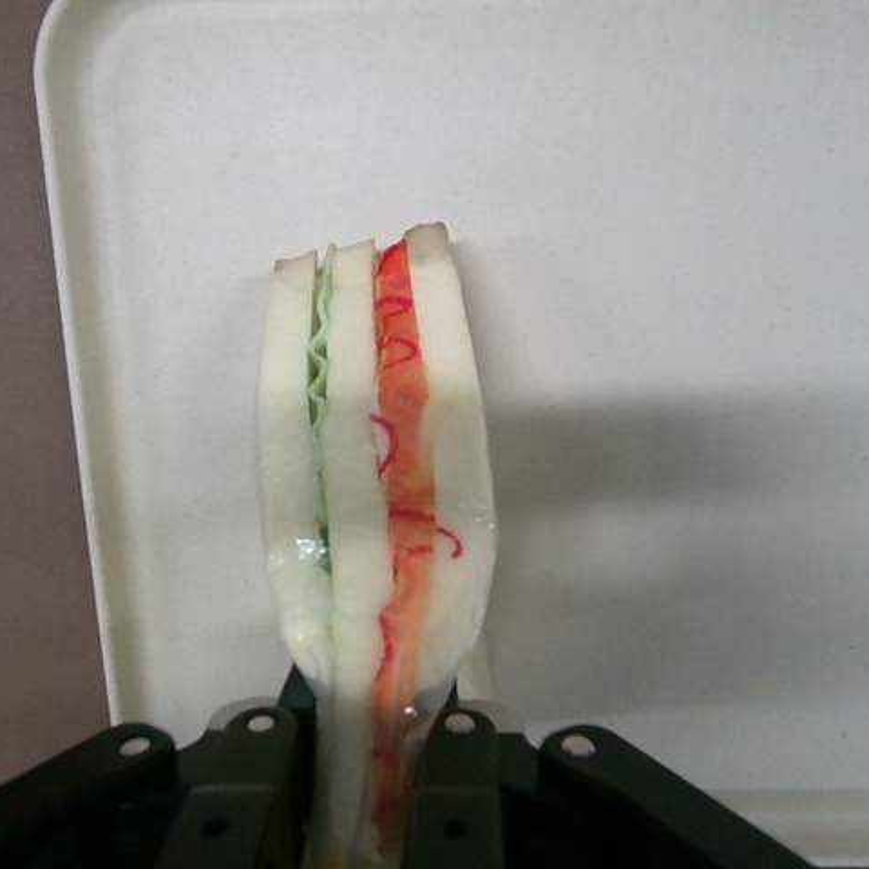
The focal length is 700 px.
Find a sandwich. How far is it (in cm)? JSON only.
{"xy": [375, 489], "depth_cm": 12.7}
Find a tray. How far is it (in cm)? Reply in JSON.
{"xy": [719, 272], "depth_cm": 19.8}
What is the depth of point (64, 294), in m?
0.195
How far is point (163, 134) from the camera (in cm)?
19.5
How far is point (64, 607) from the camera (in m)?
0.223
